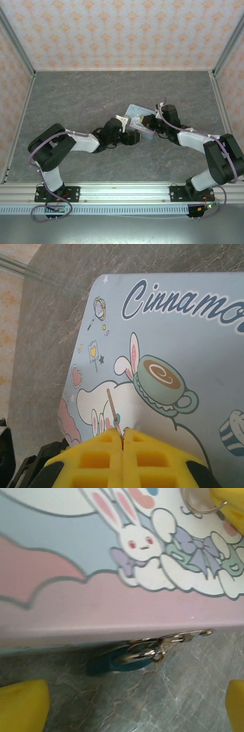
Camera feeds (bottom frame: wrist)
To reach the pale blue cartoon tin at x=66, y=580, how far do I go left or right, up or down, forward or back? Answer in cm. That's 1.5 centimetres to the left, 5.6 centimetres up and 2.4 centimetres back.
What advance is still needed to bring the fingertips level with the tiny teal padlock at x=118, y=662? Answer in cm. 0.7 centimetres more.
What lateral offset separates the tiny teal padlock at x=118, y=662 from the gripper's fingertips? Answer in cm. Roughly 0.8 centimetres to the left for the tiny teal padlock at x=118, y=662.
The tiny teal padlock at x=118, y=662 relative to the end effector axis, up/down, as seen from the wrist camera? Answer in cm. Offset is 0.8 centimetres up.
